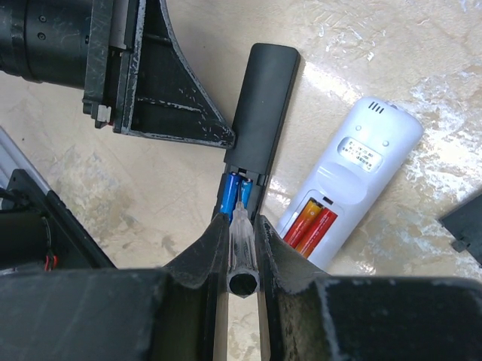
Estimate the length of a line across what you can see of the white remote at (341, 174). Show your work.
Physical size ≈ 4.3 cm
Edges: (320, 159), (376, 199)
Apparent size = sqrt((376 - 320)^2 + (199 - 159)^2) = 69 px
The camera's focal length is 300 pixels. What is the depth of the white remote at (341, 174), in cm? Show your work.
Depth = focal length * physical size / apparent size = 300 * 4.3 / 69 = 18.7 cm
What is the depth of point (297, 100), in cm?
22.0
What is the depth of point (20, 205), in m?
0.373
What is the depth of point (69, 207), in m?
0.354
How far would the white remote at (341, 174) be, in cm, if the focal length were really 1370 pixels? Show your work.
Depth = focal length * physical size / apparent size = 1370 * 4.3 / 69 = 85.4 cm
